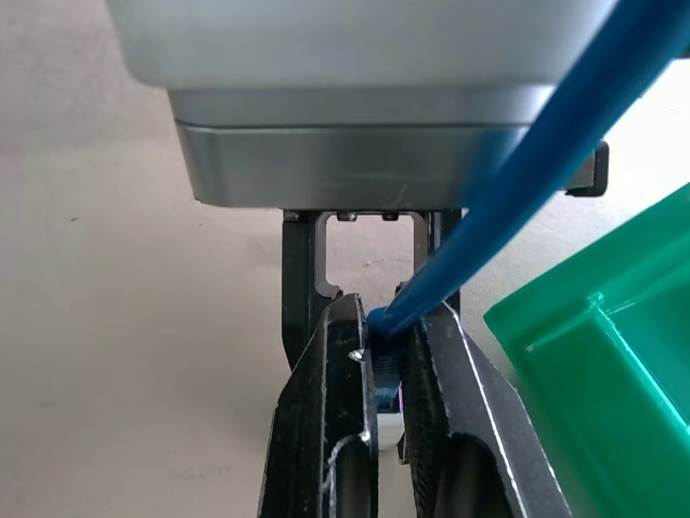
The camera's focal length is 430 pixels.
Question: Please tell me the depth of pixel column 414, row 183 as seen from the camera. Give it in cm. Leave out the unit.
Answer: 7.5

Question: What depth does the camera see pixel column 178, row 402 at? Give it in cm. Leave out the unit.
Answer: 12.7

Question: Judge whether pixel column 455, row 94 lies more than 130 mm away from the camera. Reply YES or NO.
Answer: NO.

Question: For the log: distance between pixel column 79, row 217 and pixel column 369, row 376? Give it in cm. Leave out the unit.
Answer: 14.1

